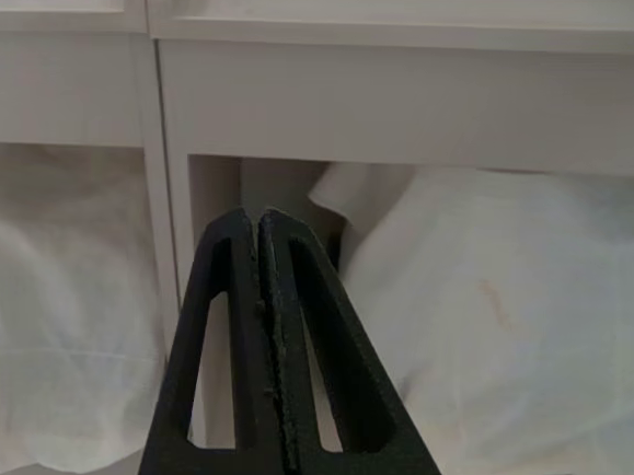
Prompt: The spot at (515,59) or the spot at (461,239): which one is nearer the camera?
Response: The spot at (515,59) is closest.

Prompt: I'd like the distance from the camera to the spot at (376,138). No need to be exact.
Response: About 50 cm.

Prompt: I'm checking: the spot at (373,220) further than 130 cm from the camera? Return a boolean.
Response: false

Prompt: For this image, determine the depth of the spot at (411,315). No need to be exact.
Response: That's 73 cm.

Prompt: the spot at (186,222) vs the spot at (43,346), which is further away
Response: The spot at (43,346), by depth.

